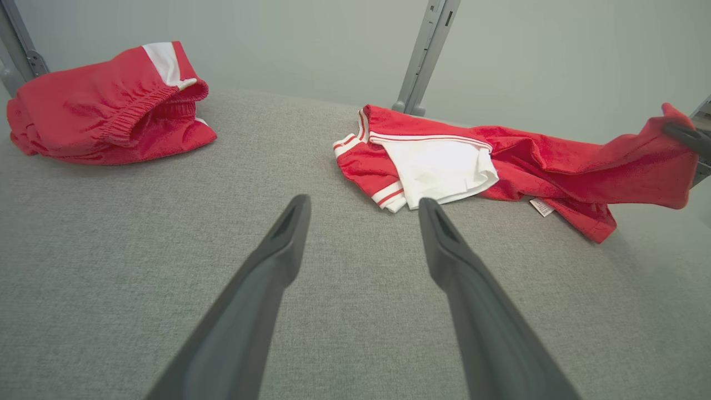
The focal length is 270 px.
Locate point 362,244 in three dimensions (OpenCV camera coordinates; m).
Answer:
(0.007, 0.048, 0.247)

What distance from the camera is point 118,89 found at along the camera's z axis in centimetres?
23.8

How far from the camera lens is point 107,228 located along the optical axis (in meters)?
0.208

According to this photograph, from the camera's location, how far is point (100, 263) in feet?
0.620

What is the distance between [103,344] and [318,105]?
1.222 feet

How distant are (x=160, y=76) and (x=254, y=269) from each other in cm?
30.7

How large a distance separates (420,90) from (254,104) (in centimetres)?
59.4

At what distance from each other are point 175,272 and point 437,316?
0.204 m

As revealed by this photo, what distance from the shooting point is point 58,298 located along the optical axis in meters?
0.169

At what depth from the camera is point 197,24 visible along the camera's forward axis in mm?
659

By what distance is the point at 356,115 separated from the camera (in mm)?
434

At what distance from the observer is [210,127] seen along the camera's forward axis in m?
0.325

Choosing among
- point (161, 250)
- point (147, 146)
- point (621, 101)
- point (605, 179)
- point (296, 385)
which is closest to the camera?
point (296, 385)

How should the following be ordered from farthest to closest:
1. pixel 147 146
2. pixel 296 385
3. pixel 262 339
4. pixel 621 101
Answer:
pixel 621 101, pixel 147 146, pixel 296 385, pixel 262 339

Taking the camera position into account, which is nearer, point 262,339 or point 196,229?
point 262,339

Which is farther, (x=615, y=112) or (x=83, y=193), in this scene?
(x=615, y=112)

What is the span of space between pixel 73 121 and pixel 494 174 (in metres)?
0.413

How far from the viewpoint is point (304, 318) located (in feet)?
0.641

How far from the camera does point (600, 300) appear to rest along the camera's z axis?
26.2cm

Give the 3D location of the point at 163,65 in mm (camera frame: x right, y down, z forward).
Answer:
(-209, -138, 288)

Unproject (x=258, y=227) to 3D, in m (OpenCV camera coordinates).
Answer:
(-0.084, 0.031, 0.236)

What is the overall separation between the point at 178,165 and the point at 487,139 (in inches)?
14.53

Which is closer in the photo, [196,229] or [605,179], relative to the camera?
[196,229]
